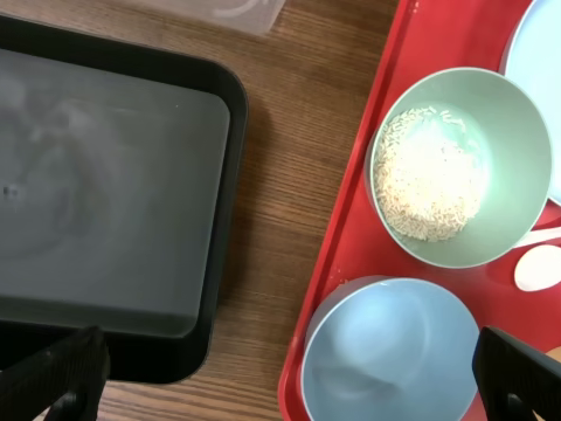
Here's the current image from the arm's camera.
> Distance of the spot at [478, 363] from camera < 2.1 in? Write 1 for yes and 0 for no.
0
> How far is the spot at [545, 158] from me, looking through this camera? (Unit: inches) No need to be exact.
9
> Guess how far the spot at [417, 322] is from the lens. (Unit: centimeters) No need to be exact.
28
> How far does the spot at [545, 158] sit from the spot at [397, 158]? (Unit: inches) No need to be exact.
4
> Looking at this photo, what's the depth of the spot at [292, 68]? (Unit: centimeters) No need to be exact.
25
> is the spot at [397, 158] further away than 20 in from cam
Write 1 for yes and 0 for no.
0
